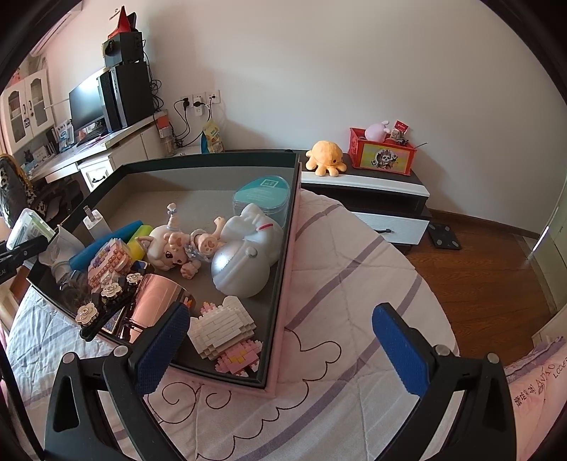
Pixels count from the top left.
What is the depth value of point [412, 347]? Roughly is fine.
3 in
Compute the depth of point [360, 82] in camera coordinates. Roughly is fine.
33 in
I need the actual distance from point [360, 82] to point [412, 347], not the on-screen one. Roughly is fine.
48 in
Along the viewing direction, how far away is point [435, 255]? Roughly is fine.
43 in
